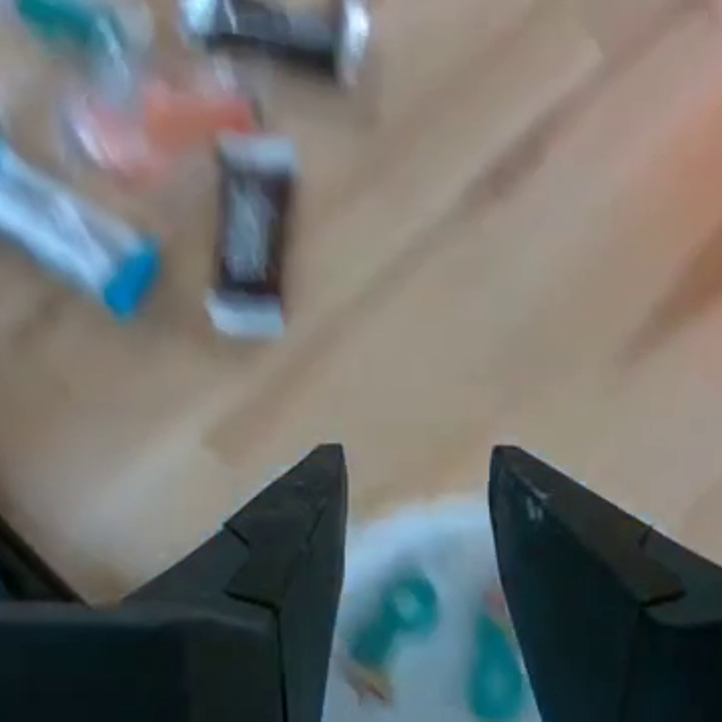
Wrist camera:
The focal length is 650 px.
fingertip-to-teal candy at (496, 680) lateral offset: right by 49 millimetres
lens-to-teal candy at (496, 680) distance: 294 millimetres
